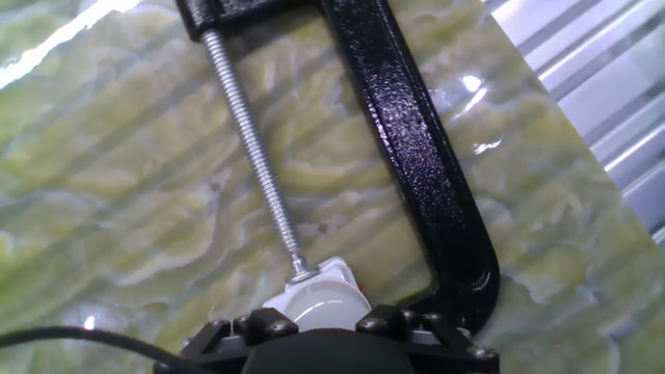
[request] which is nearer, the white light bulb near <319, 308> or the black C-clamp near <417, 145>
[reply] white light bulb
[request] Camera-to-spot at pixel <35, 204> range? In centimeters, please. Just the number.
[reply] 33.1
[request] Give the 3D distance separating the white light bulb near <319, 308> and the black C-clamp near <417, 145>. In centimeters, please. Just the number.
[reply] 14.9
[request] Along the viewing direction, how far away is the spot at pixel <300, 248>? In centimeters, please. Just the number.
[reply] 32.9
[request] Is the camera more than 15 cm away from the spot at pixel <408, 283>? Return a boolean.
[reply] True
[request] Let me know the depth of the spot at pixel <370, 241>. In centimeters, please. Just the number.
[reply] 33.3
